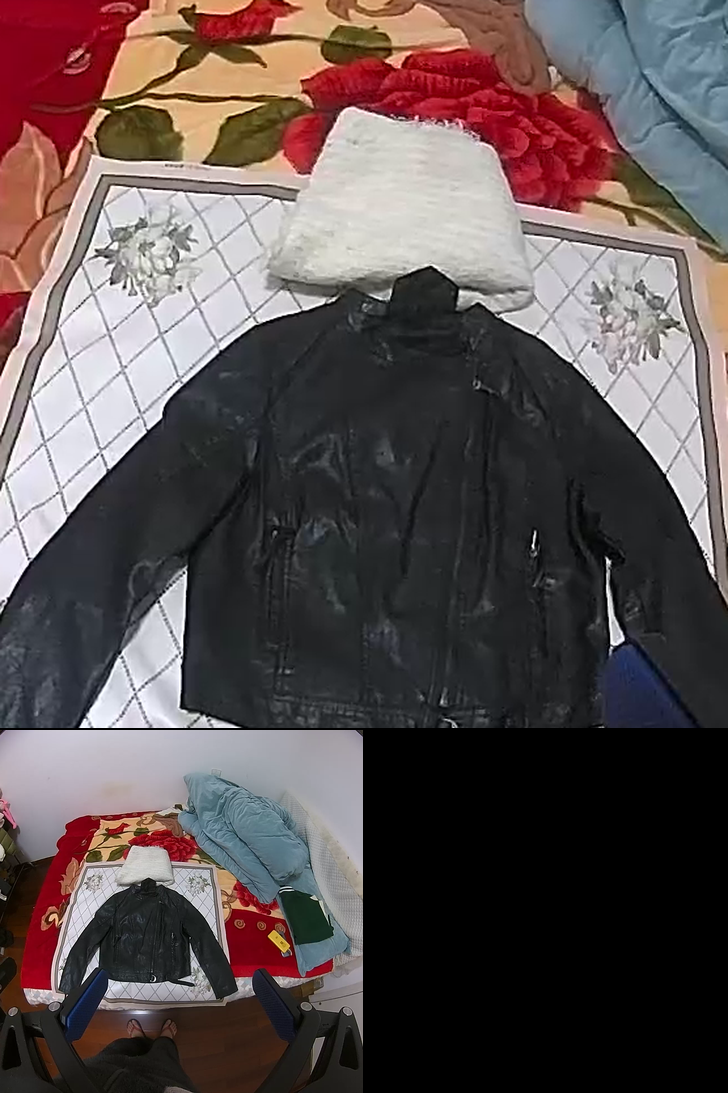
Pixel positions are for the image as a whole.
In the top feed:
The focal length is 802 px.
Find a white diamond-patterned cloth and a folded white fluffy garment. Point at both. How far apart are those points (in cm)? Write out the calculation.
White diamond-patterned cloth: at (119, 356), depth ~ 90.7 cm
Folded white fluffy garment: at (401, 212), depth ~ 91.7 cm
Offset in the image plane ~ 36.9 cm
Depth offset = 91.7 - 90.7 = 1.0 cm
Straight-line distance = sqrt(offset in the image plane**2 + depth offset**2) = sqrt(36.9**2 + 1.0**2) = 36.9 cm
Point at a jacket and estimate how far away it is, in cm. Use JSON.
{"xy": [395, 526], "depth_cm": 78.7}
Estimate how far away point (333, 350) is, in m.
0.883
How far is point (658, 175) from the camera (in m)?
1.043
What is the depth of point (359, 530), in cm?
78.6
